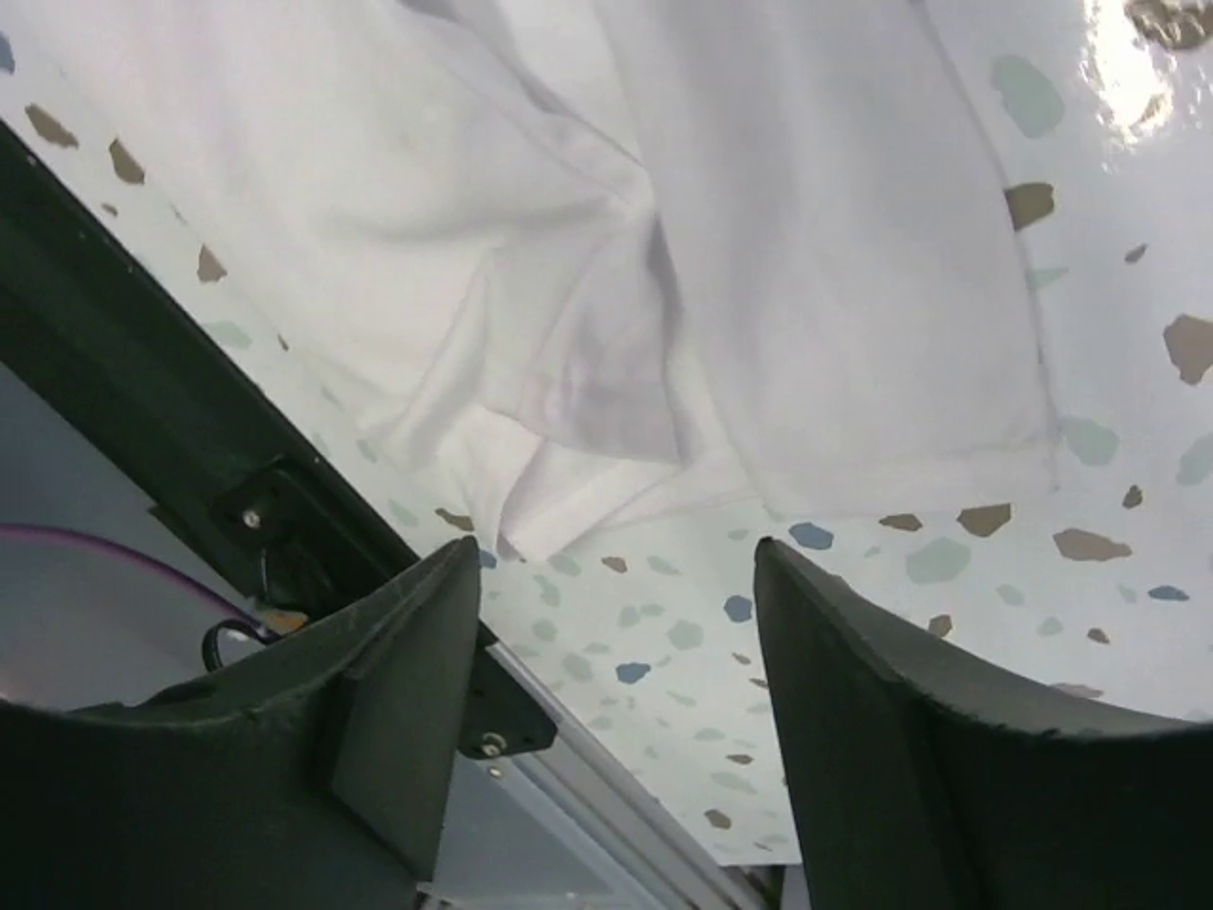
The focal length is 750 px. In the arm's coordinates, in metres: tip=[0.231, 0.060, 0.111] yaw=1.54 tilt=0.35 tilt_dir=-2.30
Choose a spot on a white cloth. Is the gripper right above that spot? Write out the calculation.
White cloth: pixel (414, 175)
Where the gripper would land: (710, 323)
Gap right in the picture: about -0.095 m
Gap up in the picture: about 0.037 m
Picture right, in the arm's axes = (cos(yaw), sin(yaw)) = (cos(1.54), sin(1.54)) = (0.031, 1.000)
Picture up, in the arm's axes = (-sin(yaw), cos(yaw)) = (-1.000, 0.031)
Move = gap right * picture right + gap up * picture up = -0.095 * (0.031, 1.000) + 0.037 * (-1.000, 0.031) = (-0.040, -0.094) m
New position = tip + move = (0.231, 0.060) + (-0.040, -0.094) = (0.191, -0.034) m
Length of the move = sqrt((-0.040)^2 + (-0.094)^2) = 0.102 m
Lined up (within 0.02 m)? 0.102 >= 0.02, so no
